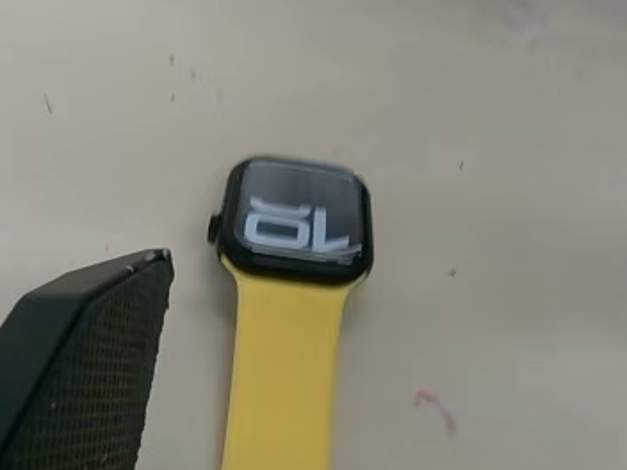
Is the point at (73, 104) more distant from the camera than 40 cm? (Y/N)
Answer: N
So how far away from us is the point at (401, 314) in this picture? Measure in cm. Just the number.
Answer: 16.1
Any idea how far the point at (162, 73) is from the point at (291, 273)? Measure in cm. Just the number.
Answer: 7.8
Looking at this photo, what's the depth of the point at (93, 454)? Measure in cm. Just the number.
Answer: 7.5
